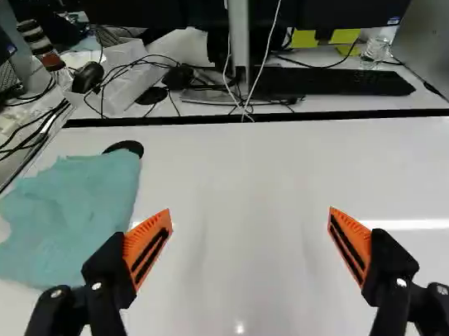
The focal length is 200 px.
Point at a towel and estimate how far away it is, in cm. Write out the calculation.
Pixel: (74, 213)
Opposite edges: (40, 289), (82, 156)
Apparent size = √((82 - 40)² + (289 - 156)²) = 139 px
True size ≈ 23.6 cm
Depth = focal length · true size / apparent size = 200 · 23.6 / 139 = 34.0 cm
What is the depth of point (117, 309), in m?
0.094
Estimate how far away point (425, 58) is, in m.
0.556
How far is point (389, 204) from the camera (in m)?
0.342
